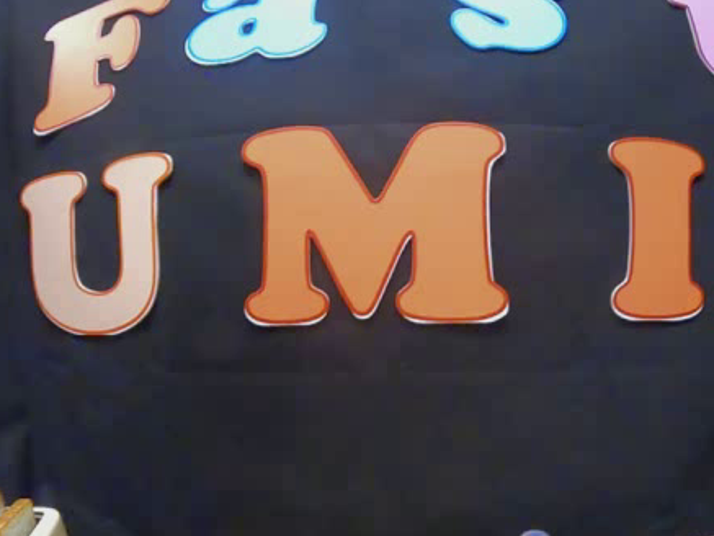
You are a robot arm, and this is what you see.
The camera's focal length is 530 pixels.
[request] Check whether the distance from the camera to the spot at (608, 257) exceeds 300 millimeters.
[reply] Yes
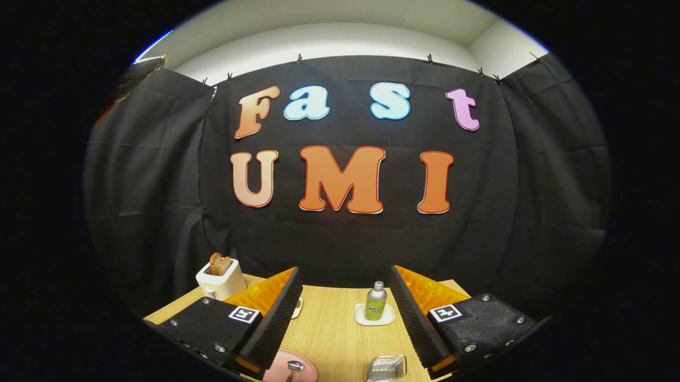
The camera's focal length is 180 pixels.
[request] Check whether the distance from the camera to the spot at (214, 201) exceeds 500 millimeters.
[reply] Yes
